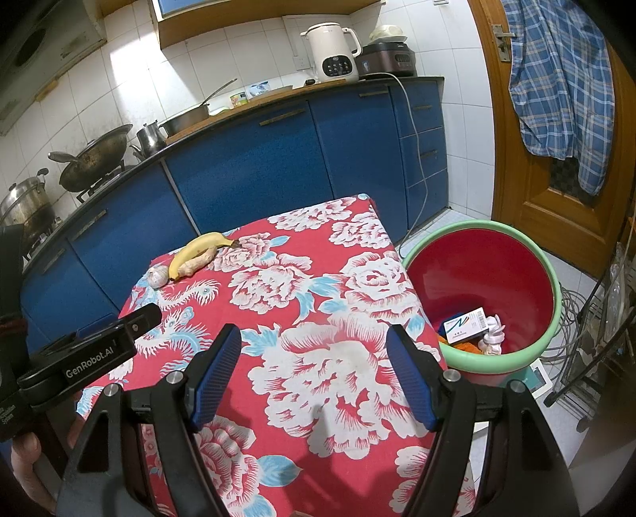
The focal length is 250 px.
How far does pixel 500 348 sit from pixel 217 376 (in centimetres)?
50.3

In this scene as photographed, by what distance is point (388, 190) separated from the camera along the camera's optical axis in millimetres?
982

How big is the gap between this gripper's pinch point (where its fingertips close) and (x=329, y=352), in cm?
11.7

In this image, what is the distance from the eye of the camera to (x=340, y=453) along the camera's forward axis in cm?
15.1

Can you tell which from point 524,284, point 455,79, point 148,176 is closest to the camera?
point 524,284

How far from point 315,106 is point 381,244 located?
0.581 m

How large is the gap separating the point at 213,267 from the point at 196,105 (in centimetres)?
92.6

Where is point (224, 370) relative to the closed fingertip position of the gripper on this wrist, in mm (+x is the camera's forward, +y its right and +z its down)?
(-39, -39, 8)

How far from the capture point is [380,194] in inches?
38.14

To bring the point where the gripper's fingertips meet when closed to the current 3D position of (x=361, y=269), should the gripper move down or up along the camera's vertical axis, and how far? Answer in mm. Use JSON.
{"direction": "up", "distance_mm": 28}

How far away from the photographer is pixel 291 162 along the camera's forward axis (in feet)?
2.359

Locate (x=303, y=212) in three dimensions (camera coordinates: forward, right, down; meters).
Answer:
(0.499, -0.027, -0.106)

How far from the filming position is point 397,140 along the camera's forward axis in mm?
890

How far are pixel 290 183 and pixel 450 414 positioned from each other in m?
0.769

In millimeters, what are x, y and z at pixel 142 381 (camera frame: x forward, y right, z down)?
(249, -245, 166)

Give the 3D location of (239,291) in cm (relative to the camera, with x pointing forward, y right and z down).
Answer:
(34.8, -11.3, 4.2)

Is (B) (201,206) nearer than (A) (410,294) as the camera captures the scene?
No

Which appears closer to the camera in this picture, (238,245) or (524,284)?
(524,284)

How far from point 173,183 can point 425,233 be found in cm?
116.0

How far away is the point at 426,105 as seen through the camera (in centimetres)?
88.5

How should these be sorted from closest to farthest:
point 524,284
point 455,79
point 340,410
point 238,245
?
point 340,410 < point 524,284 < point 238,245 < point 455,79

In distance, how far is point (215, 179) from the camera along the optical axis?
623mm

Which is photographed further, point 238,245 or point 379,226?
point 238,245

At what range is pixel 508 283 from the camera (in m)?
0.327

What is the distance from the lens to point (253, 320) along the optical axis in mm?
295

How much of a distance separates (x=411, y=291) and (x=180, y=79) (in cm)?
123.2

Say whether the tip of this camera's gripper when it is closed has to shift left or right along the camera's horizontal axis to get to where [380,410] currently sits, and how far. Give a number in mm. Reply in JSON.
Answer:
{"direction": "right", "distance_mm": 52}
